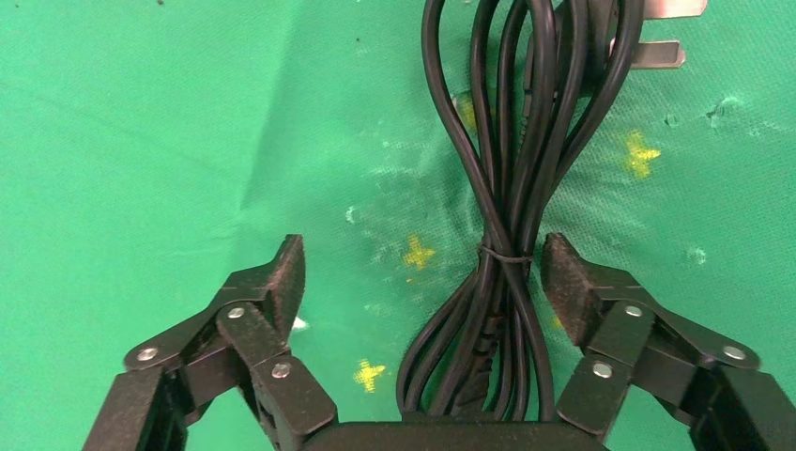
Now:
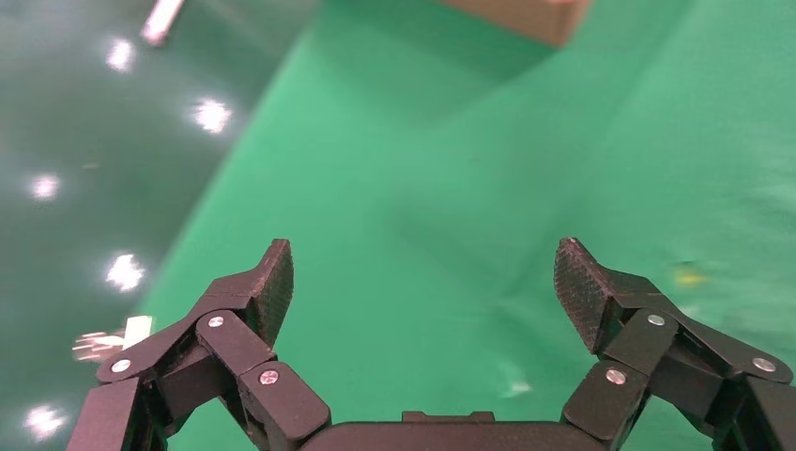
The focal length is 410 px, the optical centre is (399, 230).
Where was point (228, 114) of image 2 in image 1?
out of view
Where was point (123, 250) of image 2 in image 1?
out of view
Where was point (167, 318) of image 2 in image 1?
out of view
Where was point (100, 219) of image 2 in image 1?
out of view
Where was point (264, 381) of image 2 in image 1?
on the gripper
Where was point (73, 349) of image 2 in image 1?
out of view
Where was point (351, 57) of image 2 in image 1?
out of view
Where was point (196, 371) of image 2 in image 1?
on the gripper
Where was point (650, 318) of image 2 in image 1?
on the gripper
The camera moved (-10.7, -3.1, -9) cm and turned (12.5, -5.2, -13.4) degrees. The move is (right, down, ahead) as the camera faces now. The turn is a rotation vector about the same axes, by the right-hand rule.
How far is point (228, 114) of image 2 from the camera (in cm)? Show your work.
Same point in image 1: out of view, so can't triangulate
Depth by eye ≈ 37.8 cm
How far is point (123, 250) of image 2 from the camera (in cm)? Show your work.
Same point in image 1: out of view, so can't triangulate
Depth by eye ≈ 40.5 cm
